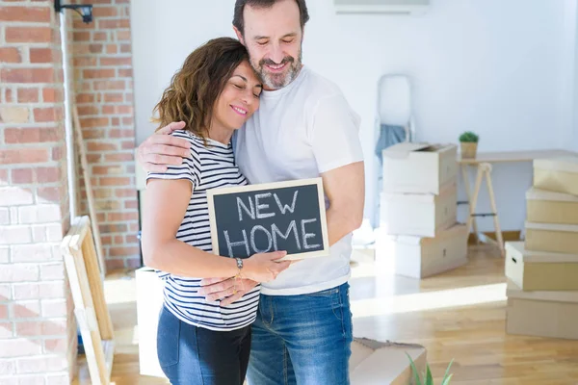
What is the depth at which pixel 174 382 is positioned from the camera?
5.44 feet

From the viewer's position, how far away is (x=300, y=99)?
5.50 ft

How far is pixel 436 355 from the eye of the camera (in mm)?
3594

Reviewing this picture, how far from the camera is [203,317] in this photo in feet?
5.27

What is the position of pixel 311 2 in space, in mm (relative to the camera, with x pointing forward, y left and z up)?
(5648, -179, 1506)

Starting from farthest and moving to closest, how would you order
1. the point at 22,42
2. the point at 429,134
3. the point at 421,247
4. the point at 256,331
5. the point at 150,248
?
the point at 429,134
the point at 421,247
the point at 22,42
the point at 256,331
the point at 150,248

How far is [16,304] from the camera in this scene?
9.21 feet

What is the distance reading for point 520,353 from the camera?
363 cm

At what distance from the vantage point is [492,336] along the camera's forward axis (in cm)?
388

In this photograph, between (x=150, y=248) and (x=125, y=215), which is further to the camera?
(x=125, y=215)

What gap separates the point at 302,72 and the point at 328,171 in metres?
0.26

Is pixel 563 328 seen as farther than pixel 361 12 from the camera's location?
No

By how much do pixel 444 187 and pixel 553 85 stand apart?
172 centimetres

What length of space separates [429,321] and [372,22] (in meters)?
2.66

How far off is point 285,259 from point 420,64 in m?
4.49

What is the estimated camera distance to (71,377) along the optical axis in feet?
9.77

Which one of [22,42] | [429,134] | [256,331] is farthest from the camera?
[429,134]

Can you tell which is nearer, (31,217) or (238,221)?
(238,221)

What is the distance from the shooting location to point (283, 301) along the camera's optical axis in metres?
1.71

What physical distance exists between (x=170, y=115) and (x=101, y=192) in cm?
372

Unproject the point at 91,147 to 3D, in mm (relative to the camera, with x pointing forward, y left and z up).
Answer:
(5199, 1436, 326)

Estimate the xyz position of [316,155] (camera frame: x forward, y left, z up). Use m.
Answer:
(1.65, -0.06, 0.09)

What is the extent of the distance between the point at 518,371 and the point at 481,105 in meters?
2.99
